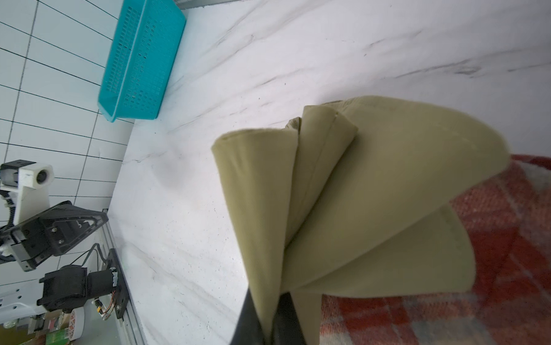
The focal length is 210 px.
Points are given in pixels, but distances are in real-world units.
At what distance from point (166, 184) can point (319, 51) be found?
0.419 metres

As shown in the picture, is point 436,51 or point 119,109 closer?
point 436,51

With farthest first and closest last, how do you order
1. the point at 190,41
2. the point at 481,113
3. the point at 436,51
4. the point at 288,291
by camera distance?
the point at 190,41, the point at 436,51, the point at 481,113, the point at 288,291

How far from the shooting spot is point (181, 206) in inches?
16.91

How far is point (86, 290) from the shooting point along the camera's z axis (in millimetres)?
504

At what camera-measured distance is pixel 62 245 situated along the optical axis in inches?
12.44

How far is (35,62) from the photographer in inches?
20.36

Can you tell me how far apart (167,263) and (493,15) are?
1.881 feet

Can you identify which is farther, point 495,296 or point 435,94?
point 435,94

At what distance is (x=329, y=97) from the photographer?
260mm

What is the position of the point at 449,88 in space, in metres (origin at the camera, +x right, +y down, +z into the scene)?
(0.157, -0.071, 0.190)

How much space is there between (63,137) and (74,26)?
0.998 ft

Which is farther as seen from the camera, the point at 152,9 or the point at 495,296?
the point at 152,9

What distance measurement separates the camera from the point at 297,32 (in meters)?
0.303

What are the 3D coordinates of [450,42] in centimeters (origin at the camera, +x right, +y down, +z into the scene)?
(16.2, -11.2, 19.4)

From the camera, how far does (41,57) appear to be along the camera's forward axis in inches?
20.54

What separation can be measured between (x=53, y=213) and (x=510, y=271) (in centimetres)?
52.7

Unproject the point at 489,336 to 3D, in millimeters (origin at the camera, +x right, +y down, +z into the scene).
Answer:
(130, 93, 133)

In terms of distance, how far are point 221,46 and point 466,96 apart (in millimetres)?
408

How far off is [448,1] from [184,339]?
56.7 centimetres

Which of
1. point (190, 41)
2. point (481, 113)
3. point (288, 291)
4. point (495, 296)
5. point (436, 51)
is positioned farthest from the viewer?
point (190, 41)

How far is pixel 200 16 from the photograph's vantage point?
1.616 ft

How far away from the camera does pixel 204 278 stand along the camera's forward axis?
0.357 meters
